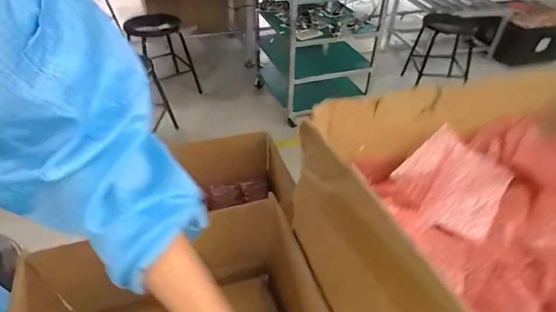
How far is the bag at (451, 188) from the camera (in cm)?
51.6
